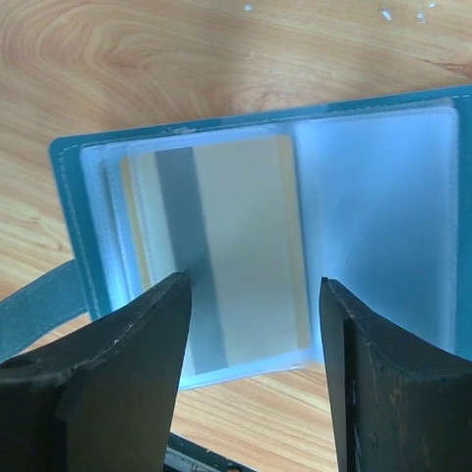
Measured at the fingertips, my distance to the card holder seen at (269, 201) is 3.0 cm.
